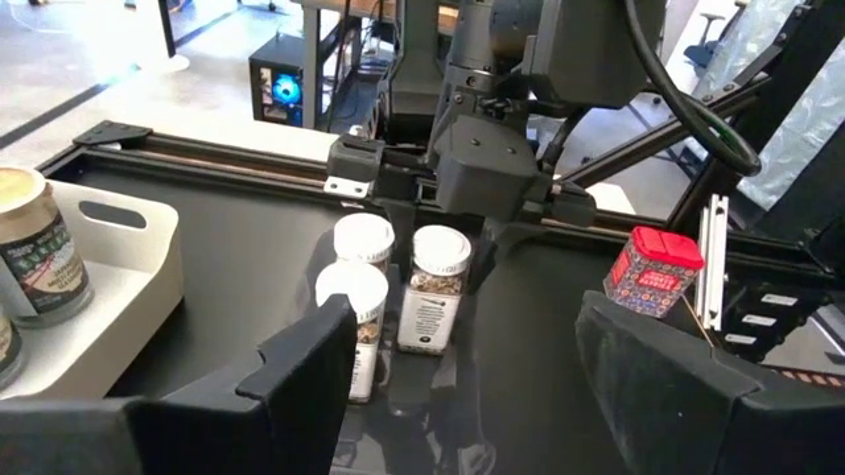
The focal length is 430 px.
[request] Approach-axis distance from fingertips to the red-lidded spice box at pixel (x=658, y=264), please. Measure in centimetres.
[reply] 29.3 centimetres
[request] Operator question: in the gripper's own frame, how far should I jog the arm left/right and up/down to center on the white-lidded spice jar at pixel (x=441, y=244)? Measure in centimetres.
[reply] right 0.1 centimetres; down 5.7 centimetres
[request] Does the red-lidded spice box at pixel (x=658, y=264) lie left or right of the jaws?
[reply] right
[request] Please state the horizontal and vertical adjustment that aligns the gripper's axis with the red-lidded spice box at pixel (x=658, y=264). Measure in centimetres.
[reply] right 21.9 centimetres; down 11.0 centimetres
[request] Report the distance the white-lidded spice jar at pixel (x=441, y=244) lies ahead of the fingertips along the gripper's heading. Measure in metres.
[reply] 0.206 metres
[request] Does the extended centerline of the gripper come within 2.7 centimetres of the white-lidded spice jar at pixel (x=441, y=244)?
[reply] no
